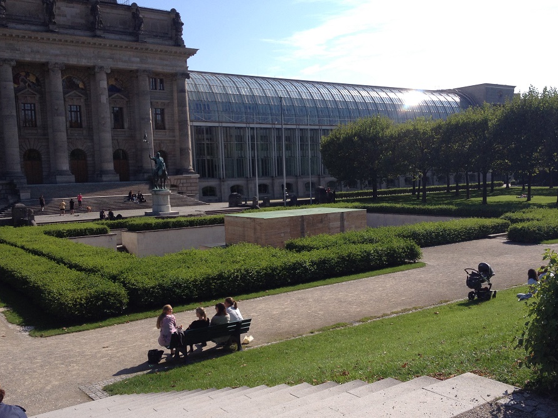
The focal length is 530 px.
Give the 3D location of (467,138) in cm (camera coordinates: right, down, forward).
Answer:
(1971, -733, 5483)

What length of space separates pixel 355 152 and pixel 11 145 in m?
36.3

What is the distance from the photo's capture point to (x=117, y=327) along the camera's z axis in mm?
15633

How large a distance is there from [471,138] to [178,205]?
1255 inches

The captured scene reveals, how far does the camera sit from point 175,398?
30.2ft

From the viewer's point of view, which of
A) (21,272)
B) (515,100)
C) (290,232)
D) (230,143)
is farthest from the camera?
(230,143)

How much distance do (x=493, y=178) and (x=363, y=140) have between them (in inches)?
864

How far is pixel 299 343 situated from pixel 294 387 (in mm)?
4401

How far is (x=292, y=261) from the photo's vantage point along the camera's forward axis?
2060 centimetres

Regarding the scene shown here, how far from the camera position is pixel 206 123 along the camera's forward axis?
71523 mm

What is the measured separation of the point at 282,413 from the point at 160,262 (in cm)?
1435

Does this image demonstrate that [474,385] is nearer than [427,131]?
Yes

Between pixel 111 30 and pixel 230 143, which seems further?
pixel 230 143

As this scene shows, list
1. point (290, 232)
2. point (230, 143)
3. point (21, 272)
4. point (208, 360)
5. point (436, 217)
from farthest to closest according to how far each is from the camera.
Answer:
point (230, 143) > point (436, 217) > point (290, 232) > point (21, 272) > point (208, 360)

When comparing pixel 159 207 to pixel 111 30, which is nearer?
pixel 159 207

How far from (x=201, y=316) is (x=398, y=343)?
4705 mm

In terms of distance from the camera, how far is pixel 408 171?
58434mm

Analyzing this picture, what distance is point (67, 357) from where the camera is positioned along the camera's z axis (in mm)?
13002

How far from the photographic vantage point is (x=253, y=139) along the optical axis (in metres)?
75.5

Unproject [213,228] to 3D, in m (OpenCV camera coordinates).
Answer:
(-4.36, 1.30, 35.56)

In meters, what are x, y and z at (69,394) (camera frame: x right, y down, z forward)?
(-4.19, 3.73, 10.74)

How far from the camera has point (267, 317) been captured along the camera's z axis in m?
16.0

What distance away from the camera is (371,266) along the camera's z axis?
23.0m
